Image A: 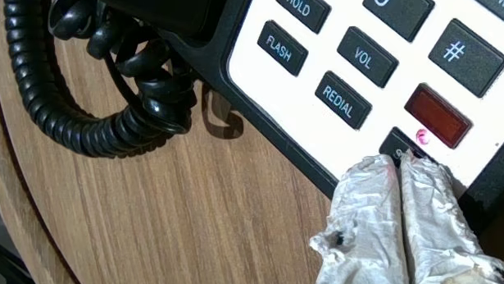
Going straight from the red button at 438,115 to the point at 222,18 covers 2.6 in.
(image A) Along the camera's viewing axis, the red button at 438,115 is 4.5 in out.
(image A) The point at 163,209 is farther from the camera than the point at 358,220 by 4.7 in.
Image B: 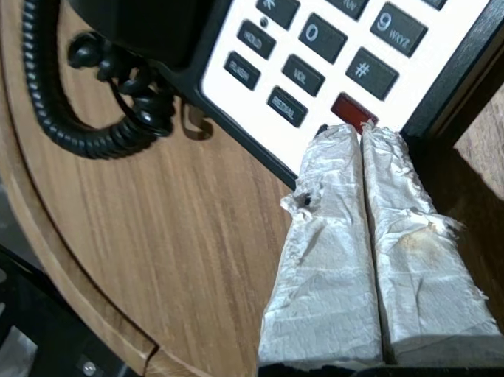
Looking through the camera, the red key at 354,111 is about 5.7 in away.
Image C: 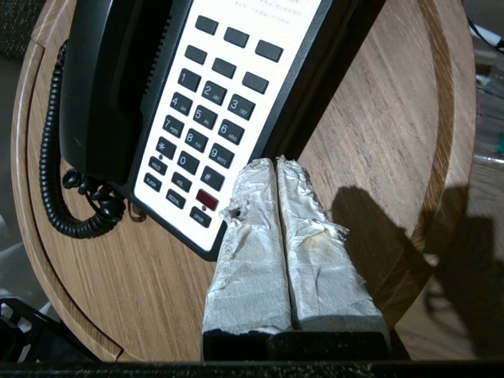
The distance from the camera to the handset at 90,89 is 7.6 in.
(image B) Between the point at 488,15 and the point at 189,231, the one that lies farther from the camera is the point at 189,231.
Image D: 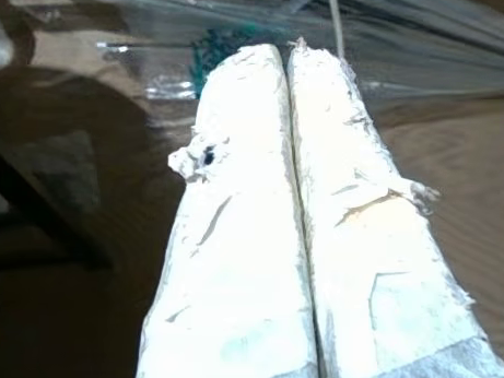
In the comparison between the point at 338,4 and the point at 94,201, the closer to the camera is the point at 338,4.
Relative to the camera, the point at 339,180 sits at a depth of 3.4 in.
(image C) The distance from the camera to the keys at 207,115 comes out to 7.8 in.
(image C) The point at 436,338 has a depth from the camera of 28.9 in.
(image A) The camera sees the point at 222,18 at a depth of 6.0 in.
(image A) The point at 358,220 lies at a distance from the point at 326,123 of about 1.7 in.
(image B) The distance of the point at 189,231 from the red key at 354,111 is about 4.5 in.
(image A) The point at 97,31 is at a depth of 6.3 in.
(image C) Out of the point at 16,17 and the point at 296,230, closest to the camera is the point at 296,230.
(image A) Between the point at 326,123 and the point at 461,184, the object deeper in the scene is the point at 326,123.
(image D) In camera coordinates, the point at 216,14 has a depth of 28.3 in.
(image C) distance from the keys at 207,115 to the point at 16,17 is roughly 16.3 in
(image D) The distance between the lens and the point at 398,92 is 31.0 in.
